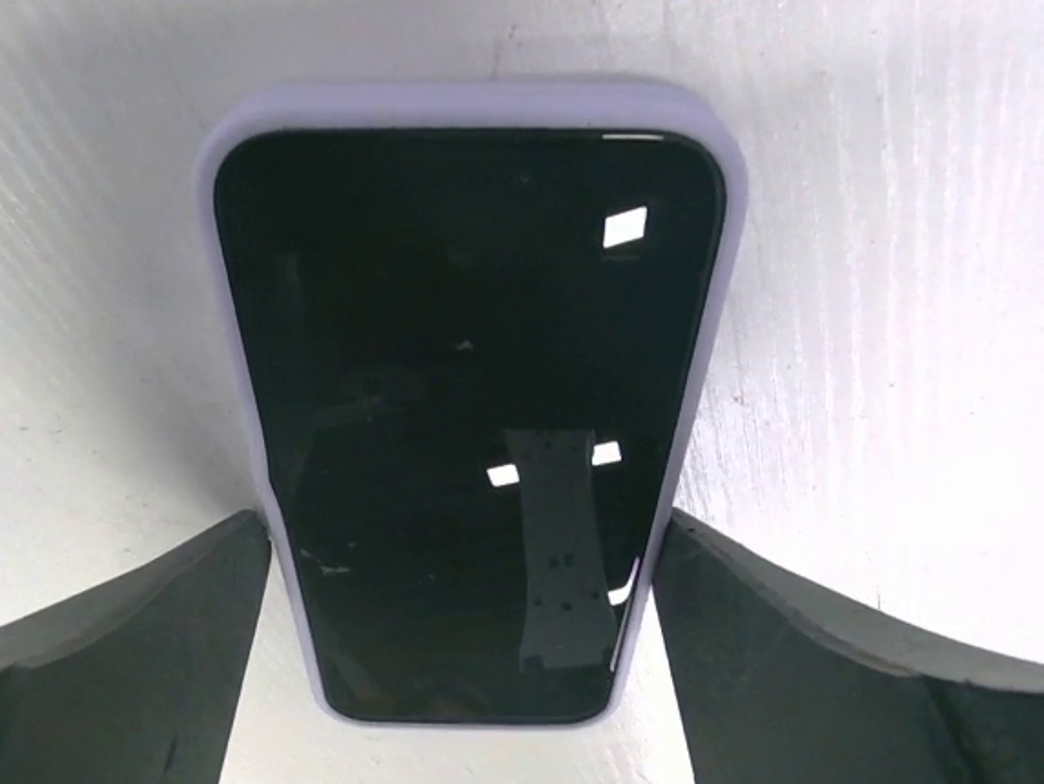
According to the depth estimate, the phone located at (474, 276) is 102 millimeters from the camera.
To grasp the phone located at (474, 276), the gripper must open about 74 millimeters.
